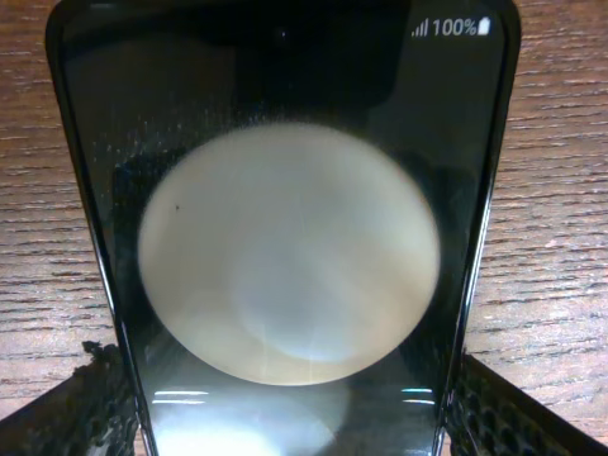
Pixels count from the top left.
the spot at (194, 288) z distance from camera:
76 mm
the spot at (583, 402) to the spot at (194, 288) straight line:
95 mm
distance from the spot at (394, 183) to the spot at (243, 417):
61 mm
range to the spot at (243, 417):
91 mm
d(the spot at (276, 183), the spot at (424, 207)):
26 mm
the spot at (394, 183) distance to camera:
70 mm
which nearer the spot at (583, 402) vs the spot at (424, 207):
the spot at (424, 207)
